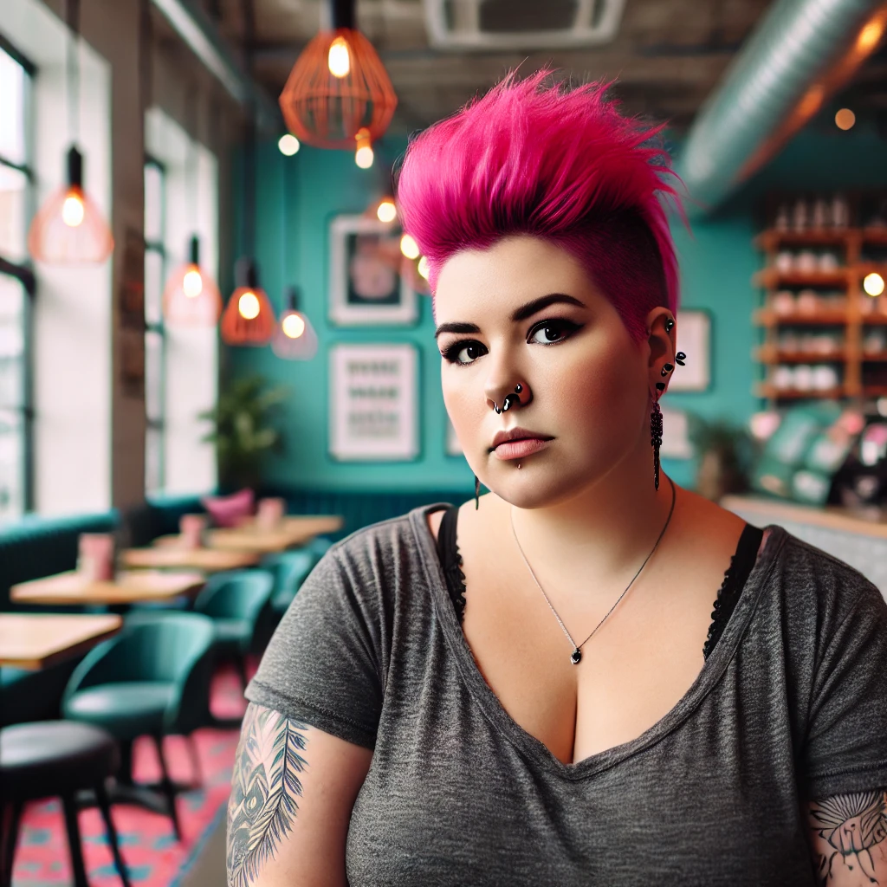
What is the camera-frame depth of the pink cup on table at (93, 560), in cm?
378.9
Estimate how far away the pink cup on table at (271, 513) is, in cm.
593.0
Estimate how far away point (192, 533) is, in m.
4.94
